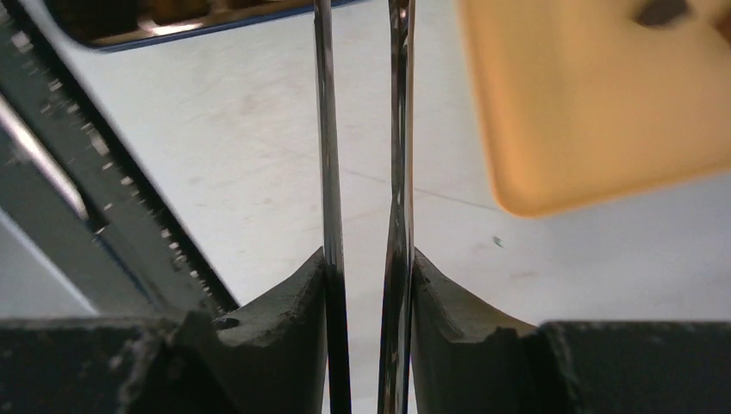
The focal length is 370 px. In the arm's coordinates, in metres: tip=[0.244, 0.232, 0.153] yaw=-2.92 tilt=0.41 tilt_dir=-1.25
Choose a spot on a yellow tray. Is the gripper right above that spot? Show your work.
Yellow tray: pixel (602, 90)
Going straight down, the gripper lands at: (377, 142)
Gap right in the image ≈ 0.157 m
Gap up in the image ≈ 0.037 m
Image right, in the arm's axes = (cos(yaw), sin(yaw)) = (cos(-2.92), sin(-2.92)) = (-0.976, -0.220)
Image up, in the arm's axes = (-sin(yaw), cos(yaw)) = (0.220, -0.976)
Move = gap right × image right + gap up × image up = 0.157 × (-0.976, -0.220) + 0.037 × (0.220, -0.976) = (-0.145, -0.071) m
Goal = tip + move = (0.244, 0.232) + (-0.145, -0.071) = (0.099, 0.161) m
Length of the move = √((-0.145)² + (-0.071)²) = 0.161 m
Lined up (within 0.02 m)? 0.161 ≥ 0.02, so no
